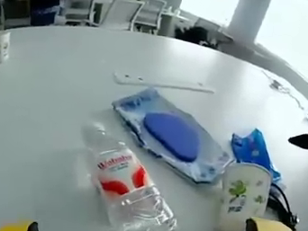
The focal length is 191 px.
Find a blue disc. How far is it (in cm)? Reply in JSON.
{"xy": [172, 135], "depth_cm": 30.8}
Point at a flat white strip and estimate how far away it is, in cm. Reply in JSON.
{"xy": [164, 83], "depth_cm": 47.3}
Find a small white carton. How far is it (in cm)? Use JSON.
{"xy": [243, 196], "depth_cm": 19.1}
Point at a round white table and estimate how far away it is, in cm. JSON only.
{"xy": [10, 154], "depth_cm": 22.1}
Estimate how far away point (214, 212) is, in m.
0.233
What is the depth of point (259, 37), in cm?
200.9
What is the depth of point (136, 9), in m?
1.733
